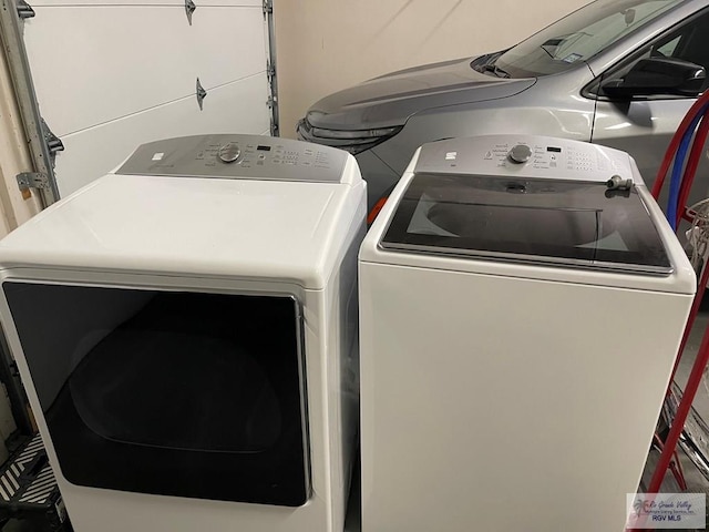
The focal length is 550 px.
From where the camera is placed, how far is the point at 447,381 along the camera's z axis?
1.19 metres

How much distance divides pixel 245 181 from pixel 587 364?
3.00 ft

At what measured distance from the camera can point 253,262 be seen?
3.41 ft

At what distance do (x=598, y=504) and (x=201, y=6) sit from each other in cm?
278

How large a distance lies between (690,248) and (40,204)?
1.87 metres

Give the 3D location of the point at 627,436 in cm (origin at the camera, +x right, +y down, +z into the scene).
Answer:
(58, 36, 117)

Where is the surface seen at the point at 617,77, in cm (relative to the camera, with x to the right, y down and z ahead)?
(102, -73, 214)

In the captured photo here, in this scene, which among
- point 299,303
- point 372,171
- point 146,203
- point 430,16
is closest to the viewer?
point 299,303

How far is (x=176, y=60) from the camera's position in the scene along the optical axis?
102 inches

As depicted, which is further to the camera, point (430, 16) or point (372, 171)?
point (430, 16)

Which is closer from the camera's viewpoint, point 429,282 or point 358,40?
point 429,282

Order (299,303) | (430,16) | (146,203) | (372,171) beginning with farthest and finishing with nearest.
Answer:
(430,16) → (372,171) → (146,203) → (299,303)

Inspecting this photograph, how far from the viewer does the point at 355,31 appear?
13.1ft

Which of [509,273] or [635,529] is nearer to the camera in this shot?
[509,273]

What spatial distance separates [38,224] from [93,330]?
0.27 m

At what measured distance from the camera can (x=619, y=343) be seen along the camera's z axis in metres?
1.08

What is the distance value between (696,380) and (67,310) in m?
1.36

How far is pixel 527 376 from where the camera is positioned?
45.1 inches

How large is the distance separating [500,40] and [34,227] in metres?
3.50

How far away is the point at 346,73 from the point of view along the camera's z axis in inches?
162

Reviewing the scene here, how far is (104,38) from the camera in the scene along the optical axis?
2025 mm

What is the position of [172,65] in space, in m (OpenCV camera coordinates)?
(-0.84, -0.92, 2.55)

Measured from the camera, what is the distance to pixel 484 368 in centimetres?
116
